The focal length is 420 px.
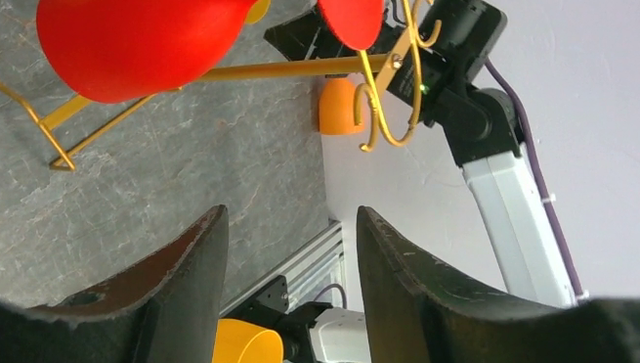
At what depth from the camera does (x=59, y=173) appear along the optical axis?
0.406 m

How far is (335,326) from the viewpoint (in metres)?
0.568

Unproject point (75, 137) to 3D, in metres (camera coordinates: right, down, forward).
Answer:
(-0.249, -0.045, 0.415)

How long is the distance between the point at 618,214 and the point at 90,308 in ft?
2.431

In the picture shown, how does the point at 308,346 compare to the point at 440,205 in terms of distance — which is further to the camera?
the point at 440,205

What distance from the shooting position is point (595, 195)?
642 mm

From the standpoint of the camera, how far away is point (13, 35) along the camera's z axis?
35.6 cm

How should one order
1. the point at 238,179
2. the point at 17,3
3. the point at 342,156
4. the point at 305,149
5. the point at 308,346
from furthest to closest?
the point at 342,156 > the point at 305,149 > the point at 238,179 > the point at 308,346 > the point at 17,3

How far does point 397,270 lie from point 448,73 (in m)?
0.349

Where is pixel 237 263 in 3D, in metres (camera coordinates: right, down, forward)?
(-0.127, 0.125, 0.649)

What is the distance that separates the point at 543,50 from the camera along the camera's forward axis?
0.616m

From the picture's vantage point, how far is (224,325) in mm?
457

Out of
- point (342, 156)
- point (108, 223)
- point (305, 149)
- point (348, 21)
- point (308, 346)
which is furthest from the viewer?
point (342, 156)

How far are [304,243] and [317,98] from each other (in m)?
0.272

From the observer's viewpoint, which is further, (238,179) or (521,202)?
(238,179)

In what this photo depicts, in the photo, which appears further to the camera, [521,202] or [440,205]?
[440,205]

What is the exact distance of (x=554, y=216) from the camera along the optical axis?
1.358ft

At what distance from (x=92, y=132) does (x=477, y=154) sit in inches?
15.24

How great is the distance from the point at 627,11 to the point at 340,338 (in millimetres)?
567

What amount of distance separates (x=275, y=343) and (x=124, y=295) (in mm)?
426

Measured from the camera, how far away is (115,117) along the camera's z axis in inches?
17.67

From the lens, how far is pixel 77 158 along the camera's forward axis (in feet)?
1.374

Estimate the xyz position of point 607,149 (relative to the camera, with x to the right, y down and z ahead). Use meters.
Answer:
(0.410, -0.047, 0.616)
